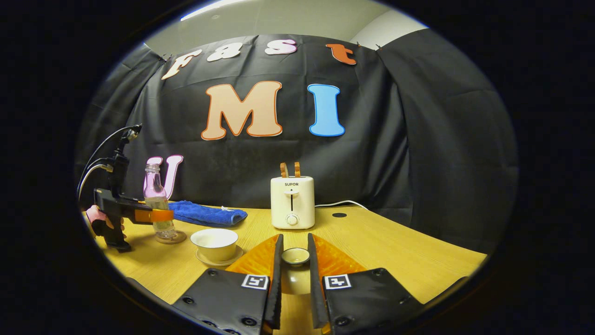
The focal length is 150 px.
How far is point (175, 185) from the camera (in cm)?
63.1
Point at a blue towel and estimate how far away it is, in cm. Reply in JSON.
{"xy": [197, 214], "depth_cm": 40.4}
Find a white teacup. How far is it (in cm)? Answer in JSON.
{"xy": [215, 240], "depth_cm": 23.6}
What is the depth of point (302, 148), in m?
0.70
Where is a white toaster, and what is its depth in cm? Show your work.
Location: (292, 189)
Opposite edges: (271, 202), (314, 202)
Apparent span = 314 - 271 = 43 px
True span: about 12.9 cm
Depth = focal length * true span / apparent span = 150 * 12.9 / 43 = 45.0 cm
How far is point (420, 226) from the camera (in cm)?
46.6
